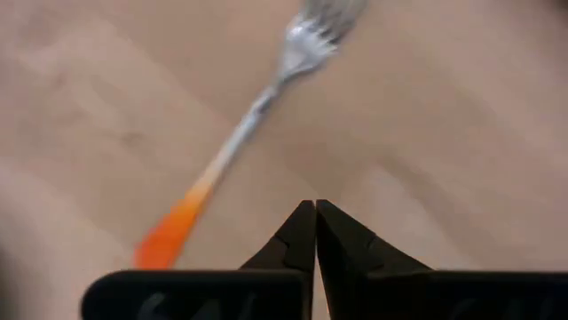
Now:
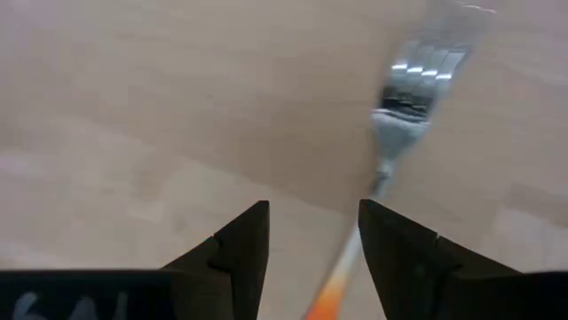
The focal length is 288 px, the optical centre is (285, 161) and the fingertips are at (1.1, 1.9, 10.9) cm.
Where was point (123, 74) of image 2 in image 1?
out of view
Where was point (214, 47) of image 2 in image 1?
out of view
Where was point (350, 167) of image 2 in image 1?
[250, 75]
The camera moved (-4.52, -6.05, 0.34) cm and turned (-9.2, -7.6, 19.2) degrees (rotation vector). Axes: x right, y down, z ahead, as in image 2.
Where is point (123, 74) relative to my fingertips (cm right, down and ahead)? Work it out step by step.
Match in image 1: out of view, so can't triangulate
Estimated depth ≈ 14.1 cm
Right of the camera = (x - centre x) * depth / focal length = (123 - 285) * 14.1 / 288 = -7.9 cm
Down from the camera = (y - centre y) * depth / focal length = (74 - 161) * 14.1 / 288 = -4.3 cm
From the fingertips = (right, down, depth) - fingertips = (-7.9, -4.3, 14.1) - (1.1, 1.9, 10.9) = (-9.0, -6.2, 3.2) cm
Would closing now pinch that exact spot? no
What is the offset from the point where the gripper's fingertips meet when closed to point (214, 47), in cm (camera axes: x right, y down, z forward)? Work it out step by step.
Match in image 1: out of view, so can't triangulate
Estimated depth ≈ 13.4 cm
Right of the camera = (x - centre x) * depth / focal length = (214 - 285) * 13.4 / 288 = -3.3 cm
Down from the camera = (y - centre y) * depth / focal length = (47 - 161) * 13.4 / 288 = -5.3 cm
From the fingertips = (right, down, depth) - fingertips = (-3.3, -5.3, 13.4) - (1.1, 1.9, 10.9) = (-4.4, -7.2, 2.5) cm
Would closing now pinch that exact spot? no
